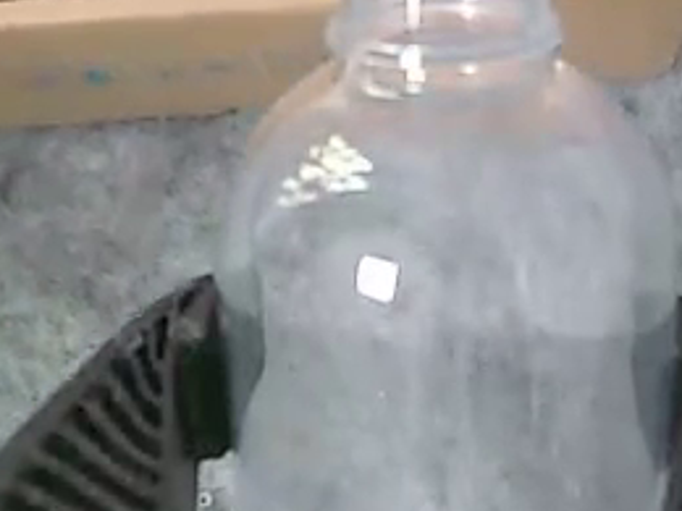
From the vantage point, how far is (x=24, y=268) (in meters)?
0.25

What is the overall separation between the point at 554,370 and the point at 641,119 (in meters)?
0.13

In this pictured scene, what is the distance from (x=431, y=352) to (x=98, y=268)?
14.1cm

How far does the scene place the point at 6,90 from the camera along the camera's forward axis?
223 millimetres

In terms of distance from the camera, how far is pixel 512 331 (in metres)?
0.12

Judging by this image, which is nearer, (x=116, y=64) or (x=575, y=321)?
(x=575, y=321)

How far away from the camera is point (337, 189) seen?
0.12 meters

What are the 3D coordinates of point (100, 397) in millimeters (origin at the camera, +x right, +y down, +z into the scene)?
(-22, 13, 114)

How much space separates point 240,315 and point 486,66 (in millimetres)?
36

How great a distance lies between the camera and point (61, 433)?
0.11 metres

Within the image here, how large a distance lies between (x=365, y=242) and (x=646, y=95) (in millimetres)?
137

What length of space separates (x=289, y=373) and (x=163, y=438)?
15 millimetres

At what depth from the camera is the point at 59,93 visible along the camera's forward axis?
0.23 m

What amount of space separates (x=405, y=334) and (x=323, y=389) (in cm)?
1.0

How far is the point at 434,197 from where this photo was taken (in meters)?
0.11

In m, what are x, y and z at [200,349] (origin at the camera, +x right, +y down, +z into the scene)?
(-0.014, 0.009, 0.124)

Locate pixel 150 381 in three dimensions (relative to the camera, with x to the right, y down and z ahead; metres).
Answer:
(-0.018, 0.012, 0.118)

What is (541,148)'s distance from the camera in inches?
4.52

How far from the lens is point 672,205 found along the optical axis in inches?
9.02
